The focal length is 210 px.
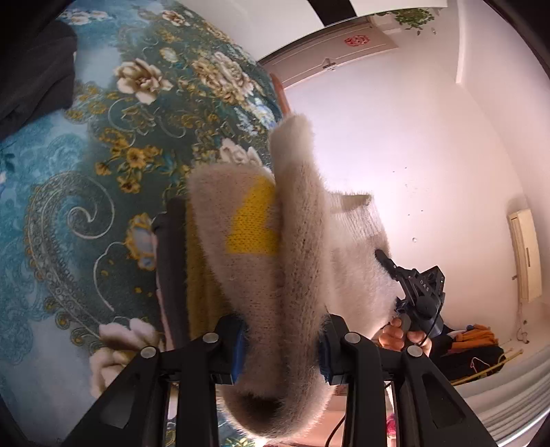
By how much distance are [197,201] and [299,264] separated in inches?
2.65

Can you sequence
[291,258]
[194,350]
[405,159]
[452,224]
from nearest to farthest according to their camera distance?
[194,350]
[291,258]
[452,224]
[405,159]

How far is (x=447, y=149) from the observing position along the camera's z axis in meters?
1.37

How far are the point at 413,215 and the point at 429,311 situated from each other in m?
1.72

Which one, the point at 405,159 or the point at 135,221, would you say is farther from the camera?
the point at 405,159

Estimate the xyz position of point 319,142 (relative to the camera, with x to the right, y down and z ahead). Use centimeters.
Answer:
(43.7, -104.9, 202.5)

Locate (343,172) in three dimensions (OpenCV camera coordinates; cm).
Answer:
(63.8, -67.5, 191.5)

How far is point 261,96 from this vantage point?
82.1 centimetres

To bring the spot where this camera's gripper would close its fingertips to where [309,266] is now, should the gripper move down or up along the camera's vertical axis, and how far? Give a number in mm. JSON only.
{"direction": "up", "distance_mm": 23}

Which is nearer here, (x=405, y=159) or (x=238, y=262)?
(x=238, y=262)

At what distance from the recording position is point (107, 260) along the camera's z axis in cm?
21.4

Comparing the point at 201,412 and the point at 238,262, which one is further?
the point at 238,262

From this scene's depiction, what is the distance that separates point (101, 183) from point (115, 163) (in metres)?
0.05

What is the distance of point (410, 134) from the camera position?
1.55 meters

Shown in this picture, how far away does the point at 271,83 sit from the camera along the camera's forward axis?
1021mm

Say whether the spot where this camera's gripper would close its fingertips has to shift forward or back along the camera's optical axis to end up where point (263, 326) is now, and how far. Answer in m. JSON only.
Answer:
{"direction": "back", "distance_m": 0.036}

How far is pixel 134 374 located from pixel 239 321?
0.05 metres

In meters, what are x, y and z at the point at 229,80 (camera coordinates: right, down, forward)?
(-0.184, -0.608, 0.612)

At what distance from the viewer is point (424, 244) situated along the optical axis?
155.9cm

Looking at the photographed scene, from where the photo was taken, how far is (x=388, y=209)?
171.8cm

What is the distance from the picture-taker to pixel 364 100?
69.14 inches

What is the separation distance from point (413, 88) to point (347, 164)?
1.25m

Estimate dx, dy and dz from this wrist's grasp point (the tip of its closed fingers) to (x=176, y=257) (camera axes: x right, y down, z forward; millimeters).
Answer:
(-107, -19, 76)

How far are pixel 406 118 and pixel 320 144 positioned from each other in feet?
3.23

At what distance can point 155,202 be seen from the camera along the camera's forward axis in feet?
0.99

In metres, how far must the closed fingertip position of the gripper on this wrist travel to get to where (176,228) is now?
0.14

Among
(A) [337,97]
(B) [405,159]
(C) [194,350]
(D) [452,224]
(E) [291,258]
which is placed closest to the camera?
(C) [194,350]
